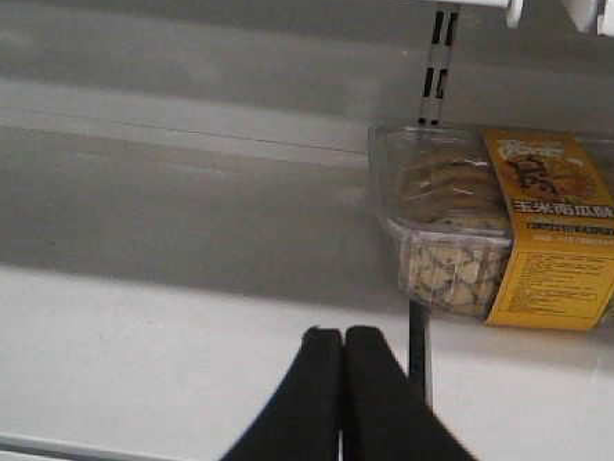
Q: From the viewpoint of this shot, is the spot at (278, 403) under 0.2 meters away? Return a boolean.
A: True
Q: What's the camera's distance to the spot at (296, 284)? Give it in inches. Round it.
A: 20
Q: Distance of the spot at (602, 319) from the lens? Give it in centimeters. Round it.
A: 46
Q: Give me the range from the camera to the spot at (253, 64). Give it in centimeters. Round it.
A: 61
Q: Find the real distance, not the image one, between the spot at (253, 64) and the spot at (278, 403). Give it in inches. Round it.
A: 22
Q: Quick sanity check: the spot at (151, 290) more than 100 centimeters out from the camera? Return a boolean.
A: False
